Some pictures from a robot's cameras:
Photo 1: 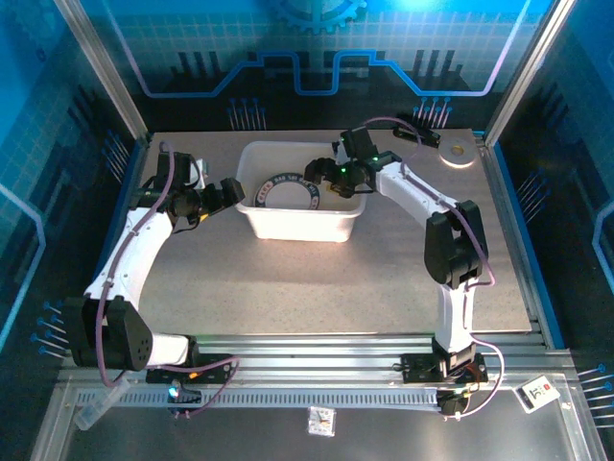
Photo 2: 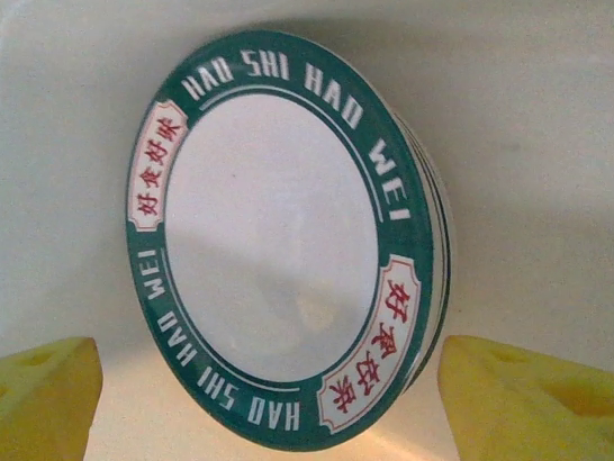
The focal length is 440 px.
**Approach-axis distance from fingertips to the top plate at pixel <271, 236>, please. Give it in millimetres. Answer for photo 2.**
109

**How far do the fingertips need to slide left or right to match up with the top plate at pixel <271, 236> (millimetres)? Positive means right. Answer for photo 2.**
+2

